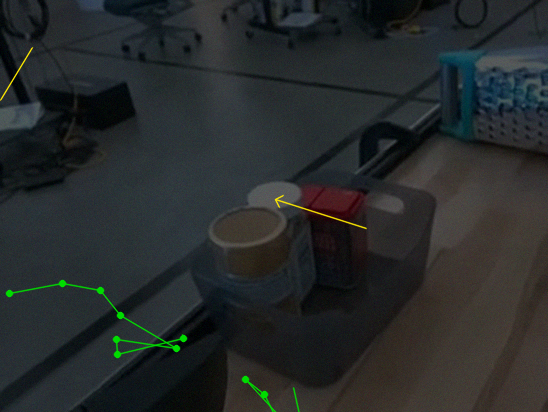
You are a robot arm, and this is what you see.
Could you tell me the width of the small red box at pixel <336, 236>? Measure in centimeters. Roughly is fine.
4 cm.
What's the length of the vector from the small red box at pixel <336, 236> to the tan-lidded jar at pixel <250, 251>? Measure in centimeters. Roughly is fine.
8 cm.
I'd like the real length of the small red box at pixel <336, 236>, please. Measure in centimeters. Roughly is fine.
8 cm.
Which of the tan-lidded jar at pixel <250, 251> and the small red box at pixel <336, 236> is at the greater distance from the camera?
The small red box.
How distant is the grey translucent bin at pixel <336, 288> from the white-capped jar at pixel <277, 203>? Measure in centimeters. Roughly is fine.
9 cm.
